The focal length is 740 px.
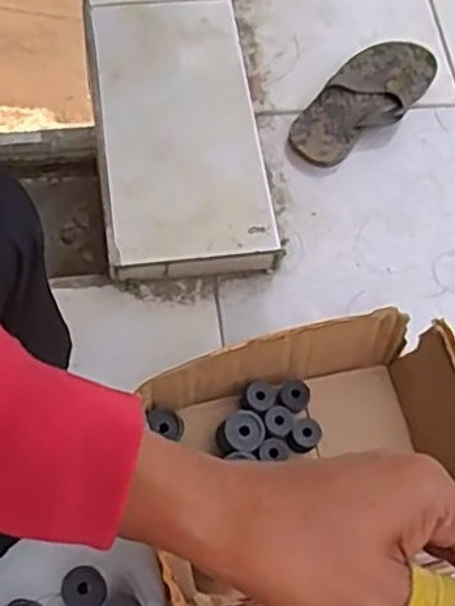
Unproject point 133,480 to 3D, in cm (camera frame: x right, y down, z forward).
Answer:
(-3.8, 7.1, 29.4)

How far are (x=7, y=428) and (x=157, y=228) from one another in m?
0.63

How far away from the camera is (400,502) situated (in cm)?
30.1

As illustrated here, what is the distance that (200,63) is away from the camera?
971 millimetres

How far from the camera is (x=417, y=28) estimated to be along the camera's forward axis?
1.09 m

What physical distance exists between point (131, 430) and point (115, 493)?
0.03 metres

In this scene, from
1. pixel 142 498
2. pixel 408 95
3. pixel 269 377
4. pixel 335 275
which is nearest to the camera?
pixel 142 498

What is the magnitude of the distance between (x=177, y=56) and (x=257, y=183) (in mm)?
221

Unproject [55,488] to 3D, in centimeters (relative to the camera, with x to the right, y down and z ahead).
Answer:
(-6.9, 7.4, 29.2)

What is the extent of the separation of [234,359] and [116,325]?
0.18m

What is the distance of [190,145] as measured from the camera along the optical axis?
0.91m

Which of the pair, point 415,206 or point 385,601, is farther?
point 415,206

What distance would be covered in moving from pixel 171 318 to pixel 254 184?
19.3 cm

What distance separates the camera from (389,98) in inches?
40.34

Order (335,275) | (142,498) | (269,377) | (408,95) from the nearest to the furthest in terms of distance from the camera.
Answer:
(142,498) → (269,377) → (335,275) → (408,95)

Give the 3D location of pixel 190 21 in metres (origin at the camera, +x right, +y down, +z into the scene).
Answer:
(-0.050, -0.383, 1.004)

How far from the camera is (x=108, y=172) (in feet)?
2.97

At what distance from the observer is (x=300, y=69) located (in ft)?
3.46

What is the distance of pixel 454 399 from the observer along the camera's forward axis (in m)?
0.80

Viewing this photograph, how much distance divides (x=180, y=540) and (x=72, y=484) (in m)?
0.05

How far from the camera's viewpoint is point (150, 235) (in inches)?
35.15

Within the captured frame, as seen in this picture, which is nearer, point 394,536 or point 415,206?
point 394,536

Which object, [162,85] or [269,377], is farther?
[162,85]
